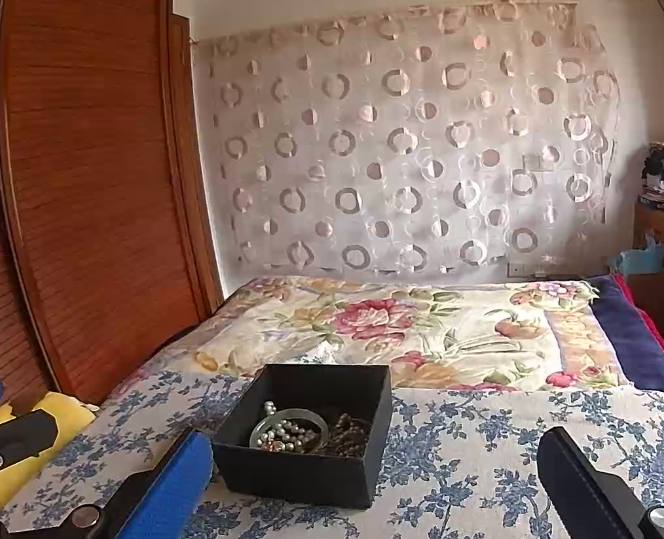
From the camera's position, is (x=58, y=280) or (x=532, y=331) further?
(x=532, y=331)

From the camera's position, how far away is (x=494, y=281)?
82.66 inches

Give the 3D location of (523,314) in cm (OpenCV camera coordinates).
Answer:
(59.6, 13.0, 115.5)

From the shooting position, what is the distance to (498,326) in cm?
111.7

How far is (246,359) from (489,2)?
80.69 inches

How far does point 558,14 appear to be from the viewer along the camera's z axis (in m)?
1.564

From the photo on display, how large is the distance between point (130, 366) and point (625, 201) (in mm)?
2381

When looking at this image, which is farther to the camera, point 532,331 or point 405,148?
point 405,148

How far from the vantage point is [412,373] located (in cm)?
90.6

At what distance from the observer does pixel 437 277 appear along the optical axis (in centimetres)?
218.5

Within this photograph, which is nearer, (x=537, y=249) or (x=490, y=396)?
(x=490, y=396)

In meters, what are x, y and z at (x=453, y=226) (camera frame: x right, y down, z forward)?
(0.642, -0.242, 2.086)

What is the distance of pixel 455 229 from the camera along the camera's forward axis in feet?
6.850

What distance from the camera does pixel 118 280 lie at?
110.4 centimetres

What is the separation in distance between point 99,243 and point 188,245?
438 mm

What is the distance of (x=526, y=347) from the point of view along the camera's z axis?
966 mm

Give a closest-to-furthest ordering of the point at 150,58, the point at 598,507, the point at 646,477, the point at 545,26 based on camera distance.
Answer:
the point at 598,507 < the point at 646,477 < the point at 150,58 < the point at 545,26

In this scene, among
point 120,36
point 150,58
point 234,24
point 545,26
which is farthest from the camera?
point 234,24

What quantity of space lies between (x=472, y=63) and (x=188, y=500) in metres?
2.188

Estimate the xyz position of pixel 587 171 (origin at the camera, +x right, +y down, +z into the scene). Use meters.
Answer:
(1.303, -0.555, 1.758)

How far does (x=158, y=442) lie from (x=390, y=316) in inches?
38.86

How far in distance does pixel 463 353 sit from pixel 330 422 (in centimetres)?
73.3

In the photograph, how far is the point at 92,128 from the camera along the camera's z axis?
97.9 centimetres
